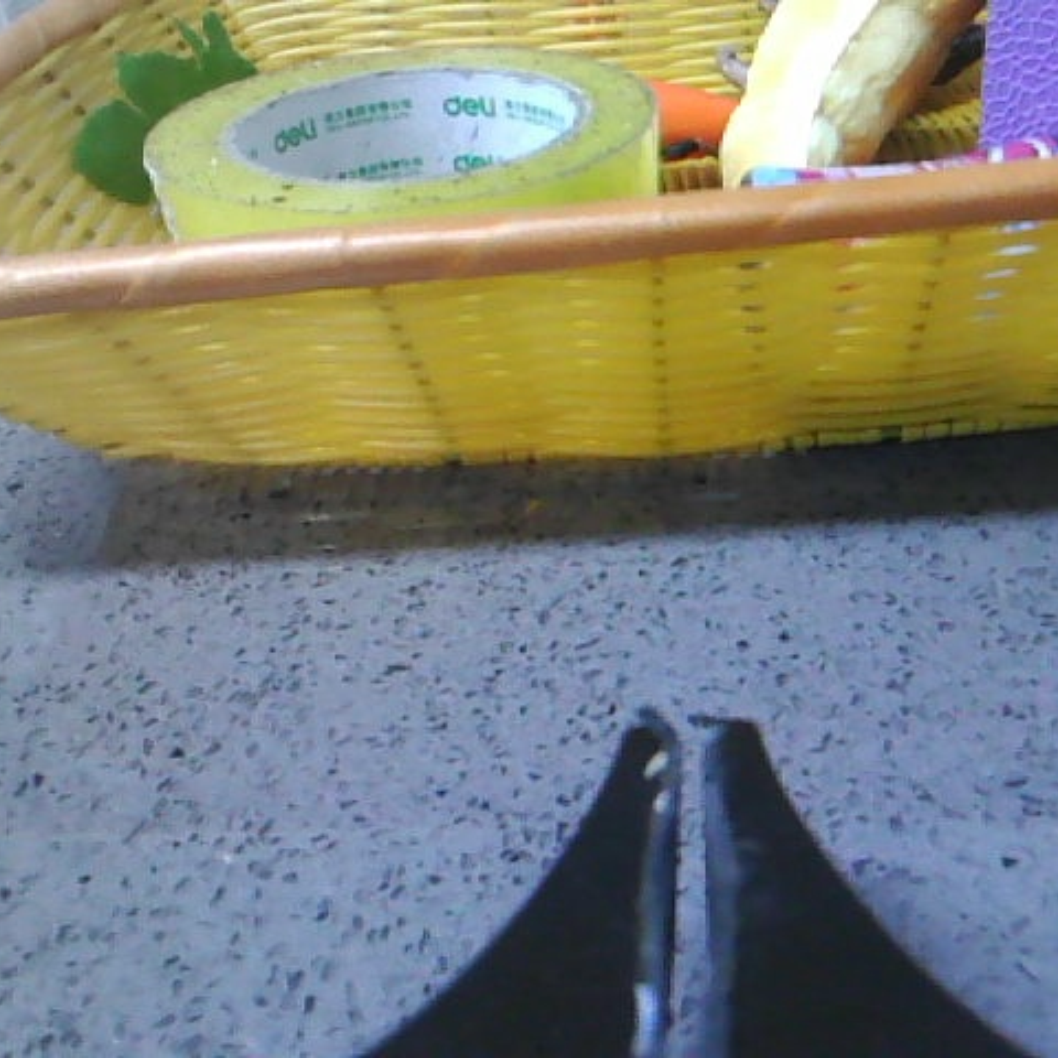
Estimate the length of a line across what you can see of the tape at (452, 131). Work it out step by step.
Physical span: about 10.7 cm
Edge pixels: (145, 160), (654, 110)
Apparent span = sqrt((654 - 145)^2 + (160 - 110)^2) = 511 px
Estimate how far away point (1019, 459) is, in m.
0.23
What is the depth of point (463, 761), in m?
0.17
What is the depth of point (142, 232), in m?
0.29
